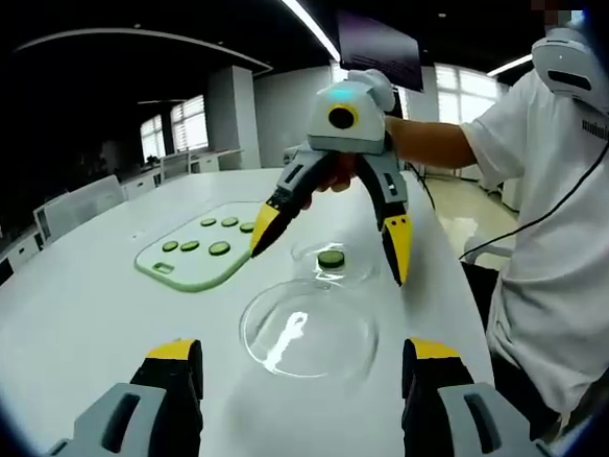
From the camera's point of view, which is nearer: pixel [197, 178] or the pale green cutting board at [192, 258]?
the pale green cutting board at [192, 258]
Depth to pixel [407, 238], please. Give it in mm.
roughly 162 mm
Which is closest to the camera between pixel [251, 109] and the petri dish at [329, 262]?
the petri dish at [329, 262]
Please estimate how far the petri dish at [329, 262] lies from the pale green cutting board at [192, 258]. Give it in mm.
roughly 185 mm
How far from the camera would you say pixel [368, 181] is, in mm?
roughly 206 mm
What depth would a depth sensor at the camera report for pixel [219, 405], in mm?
roughly 103 mm
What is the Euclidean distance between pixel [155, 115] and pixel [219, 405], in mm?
roughly 6356 mm
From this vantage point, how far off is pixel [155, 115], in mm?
roughly 4193 mm
